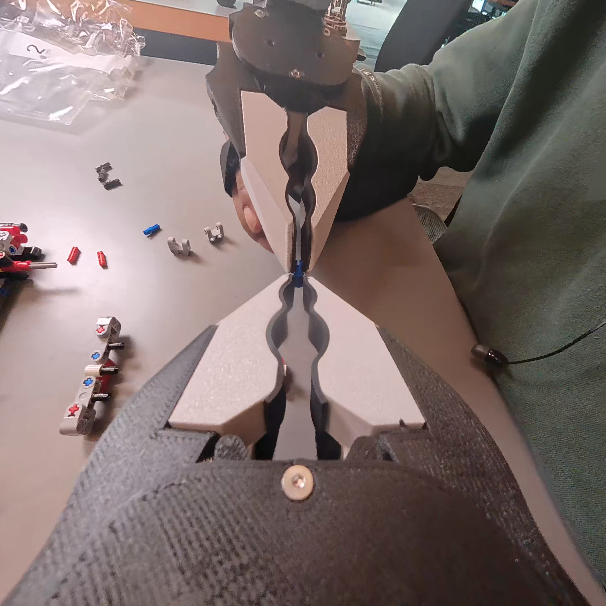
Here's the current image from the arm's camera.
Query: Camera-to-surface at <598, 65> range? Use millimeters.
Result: 175 millimetres
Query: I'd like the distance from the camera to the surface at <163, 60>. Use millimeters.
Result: 459 millimetres
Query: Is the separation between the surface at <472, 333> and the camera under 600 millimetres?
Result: Yes
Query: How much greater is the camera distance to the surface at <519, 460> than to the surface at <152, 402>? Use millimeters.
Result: 117 millimetres
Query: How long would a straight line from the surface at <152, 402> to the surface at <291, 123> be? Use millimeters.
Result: 180 millimetres
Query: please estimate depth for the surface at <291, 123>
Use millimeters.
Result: 173 millimetres
